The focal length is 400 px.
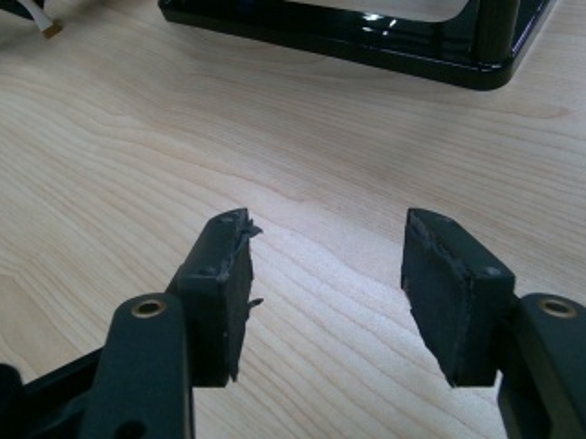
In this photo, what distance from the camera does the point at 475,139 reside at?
18.7 cm

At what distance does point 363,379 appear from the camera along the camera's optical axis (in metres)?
0.149

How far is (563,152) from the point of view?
0.172 metres

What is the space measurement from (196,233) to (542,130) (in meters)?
0.172

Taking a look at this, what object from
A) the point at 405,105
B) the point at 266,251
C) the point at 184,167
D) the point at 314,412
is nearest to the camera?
the point at 314,412

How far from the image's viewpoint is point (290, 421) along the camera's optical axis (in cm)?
14.9

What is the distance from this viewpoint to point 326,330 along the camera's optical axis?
6.38 inches

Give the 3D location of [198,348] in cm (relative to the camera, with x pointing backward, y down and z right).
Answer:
(-7.3, 2.4, -1.7)

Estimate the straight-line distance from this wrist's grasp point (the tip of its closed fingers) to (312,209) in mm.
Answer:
81

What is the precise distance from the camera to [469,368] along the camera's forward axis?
76 millimetres

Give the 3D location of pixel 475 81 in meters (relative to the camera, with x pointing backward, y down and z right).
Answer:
(-0.198, -0.069, 0.091)

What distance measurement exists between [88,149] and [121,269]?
10.6cm

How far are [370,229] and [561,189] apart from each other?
0.080m

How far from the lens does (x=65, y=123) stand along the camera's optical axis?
290mm

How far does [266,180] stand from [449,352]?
0.481 ft

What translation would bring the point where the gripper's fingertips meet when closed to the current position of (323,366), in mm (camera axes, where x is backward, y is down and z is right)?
(-43, 51, 2)

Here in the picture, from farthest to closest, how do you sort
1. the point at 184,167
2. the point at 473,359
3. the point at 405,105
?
1. the point at 184,167
2. the point at 405,105
3. the point at 473,359

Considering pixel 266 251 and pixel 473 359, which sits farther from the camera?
pixel 266 251

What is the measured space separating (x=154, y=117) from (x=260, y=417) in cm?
19.8

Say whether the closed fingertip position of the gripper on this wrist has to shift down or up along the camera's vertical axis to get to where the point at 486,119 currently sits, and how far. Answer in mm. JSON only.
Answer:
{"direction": "up", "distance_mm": 55}

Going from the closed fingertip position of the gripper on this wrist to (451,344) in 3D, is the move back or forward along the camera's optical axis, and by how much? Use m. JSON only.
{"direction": "back", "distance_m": 0.036}

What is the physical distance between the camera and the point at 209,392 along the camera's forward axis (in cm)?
16.3

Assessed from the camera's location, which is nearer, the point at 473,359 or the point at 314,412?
the point at 473,359

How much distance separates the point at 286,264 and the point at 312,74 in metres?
0.125

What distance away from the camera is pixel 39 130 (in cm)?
29.4

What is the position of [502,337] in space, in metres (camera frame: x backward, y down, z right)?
(-0.071, 0.021, 0.038)

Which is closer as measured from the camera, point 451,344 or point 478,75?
point 451,344
